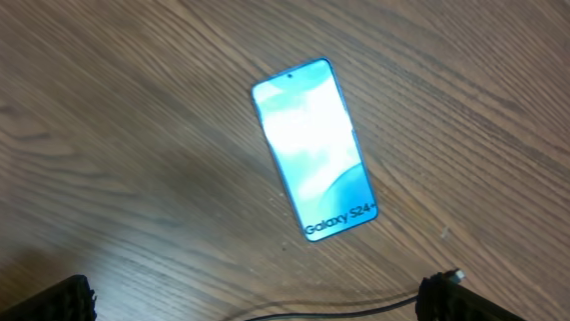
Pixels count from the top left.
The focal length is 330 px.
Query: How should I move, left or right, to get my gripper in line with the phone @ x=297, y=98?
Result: right
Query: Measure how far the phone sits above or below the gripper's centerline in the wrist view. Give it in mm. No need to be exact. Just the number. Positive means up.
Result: +11
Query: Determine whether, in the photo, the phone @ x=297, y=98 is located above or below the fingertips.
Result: above
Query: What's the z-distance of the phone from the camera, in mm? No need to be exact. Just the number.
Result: 285
